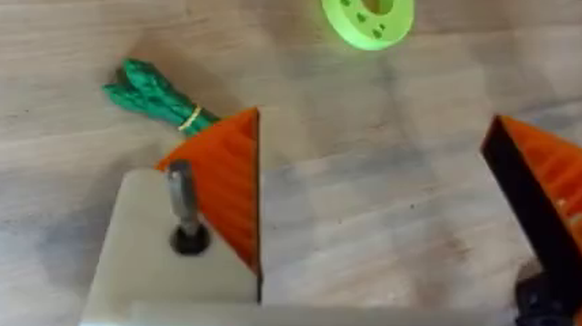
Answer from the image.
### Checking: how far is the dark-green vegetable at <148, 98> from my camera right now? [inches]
roughly 12.5 inches

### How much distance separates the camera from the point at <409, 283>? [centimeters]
roughly 43.9 centimeters

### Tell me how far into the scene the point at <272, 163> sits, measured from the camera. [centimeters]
roughly 38.6 centimeters

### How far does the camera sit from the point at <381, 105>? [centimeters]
roughly 45.7 centimeters

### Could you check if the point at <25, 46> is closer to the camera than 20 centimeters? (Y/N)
N

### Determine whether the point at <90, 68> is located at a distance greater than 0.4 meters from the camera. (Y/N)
N

